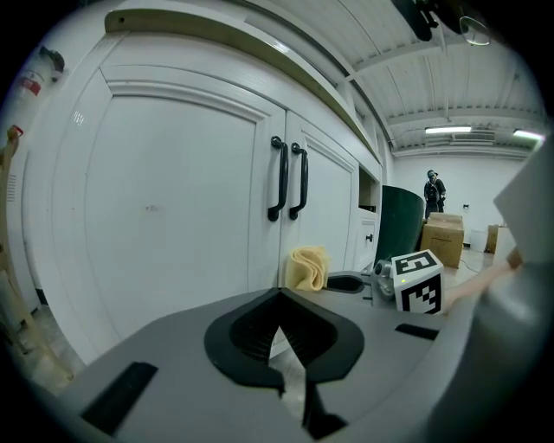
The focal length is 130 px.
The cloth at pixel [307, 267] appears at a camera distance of 16.4 cm.
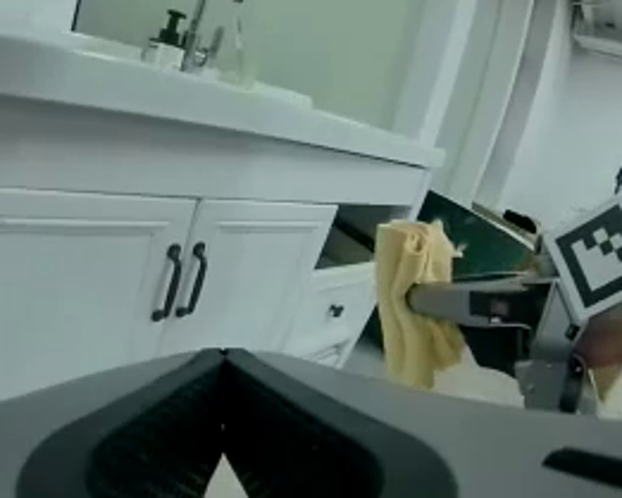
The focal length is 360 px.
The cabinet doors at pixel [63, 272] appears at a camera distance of 34.7 cm.
